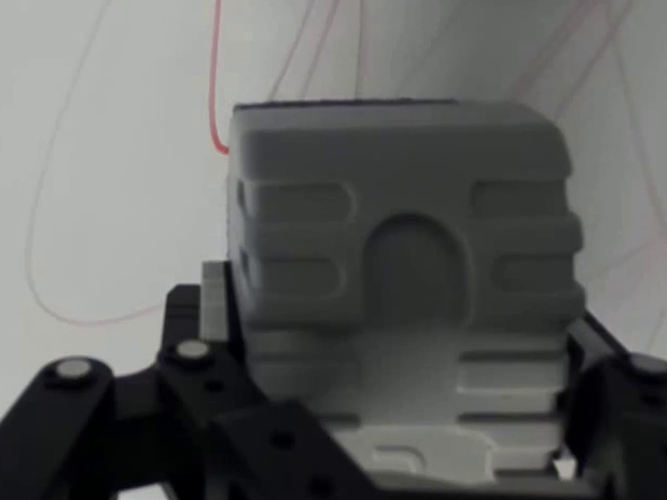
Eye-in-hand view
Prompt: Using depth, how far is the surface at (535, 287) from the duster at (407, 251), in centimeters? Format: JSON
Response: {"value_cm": 2.2}

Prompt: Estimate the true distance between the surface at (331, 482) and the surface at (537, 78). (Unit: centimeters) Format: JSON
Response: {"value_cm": 19.3}

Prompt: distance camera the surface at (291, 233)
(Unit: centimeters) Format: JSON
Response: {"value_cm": 13.1}

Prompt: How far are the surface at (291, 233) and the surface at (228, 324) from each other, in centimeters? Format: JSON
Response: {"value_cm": 2.3}

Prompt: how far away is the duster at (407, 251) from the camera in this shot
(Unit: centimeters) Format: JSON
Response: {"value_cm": 13.6}

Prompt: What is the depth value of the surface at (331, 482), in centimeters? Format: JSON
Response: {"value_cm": 9.1}

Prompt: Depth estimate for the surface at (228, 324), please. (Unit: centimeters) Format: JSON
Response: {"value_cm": 14.2}

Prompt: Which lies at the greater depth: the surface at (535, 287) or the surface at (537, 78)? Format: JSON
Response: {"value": "surface at (537, 78)"}

